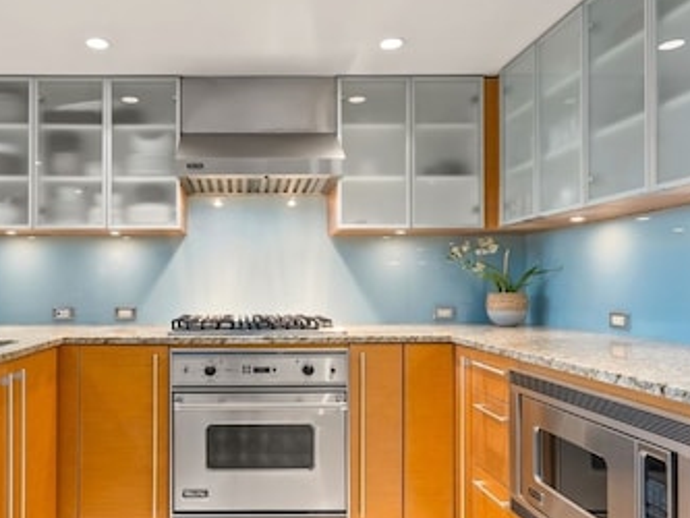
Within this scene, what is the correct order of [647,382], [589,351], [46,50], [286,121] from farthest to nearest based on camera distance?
[286,121] > [46,50] > [589,351] > [647,382]

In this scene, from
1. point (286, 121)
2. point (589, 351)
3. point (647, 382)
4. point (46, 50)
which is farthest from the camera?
point (286, 121)

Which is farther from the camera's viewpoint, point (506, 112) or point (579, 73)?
point (506, 112)

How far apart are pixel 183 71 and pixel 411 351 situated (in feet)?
5.75

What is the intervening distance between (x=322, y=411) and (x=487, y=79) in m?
1.92

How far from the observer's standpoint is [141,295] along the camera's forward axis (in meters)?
3.22

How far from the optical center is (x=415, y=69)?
313cm

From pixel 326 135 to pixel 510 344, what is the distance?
4.56 ft

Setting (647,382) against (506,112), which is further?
(506,112)

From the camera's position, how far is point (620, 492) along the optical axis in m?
1.63

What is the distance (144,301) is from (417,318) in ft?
5.12

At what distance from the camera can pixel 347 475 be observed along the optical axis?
2667mm

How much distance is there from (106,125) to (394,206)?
5.07ft

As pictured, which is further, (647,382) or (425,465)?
(425,465)

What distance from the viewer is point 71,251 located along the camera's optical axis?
3170mm

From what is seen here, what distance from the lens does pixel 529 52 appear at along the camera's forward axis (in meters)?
2.89

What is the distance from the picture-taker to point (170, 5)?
87.5 inches

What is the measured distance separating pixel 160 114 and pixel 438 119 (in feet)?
4.74

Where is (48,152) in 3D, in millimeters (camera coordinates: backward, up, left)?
(-2882, 553, 1537)

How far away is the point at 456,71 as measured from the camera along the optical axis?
320cm

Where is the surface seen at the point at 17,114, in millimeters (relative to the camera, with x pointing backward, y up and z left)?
(-2863, 746, 1696)

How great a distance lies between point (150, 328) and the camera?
3.00 metres

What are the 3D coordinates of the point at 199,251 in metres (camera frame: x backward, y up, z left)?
(-3.30, 0.04, 0.84)
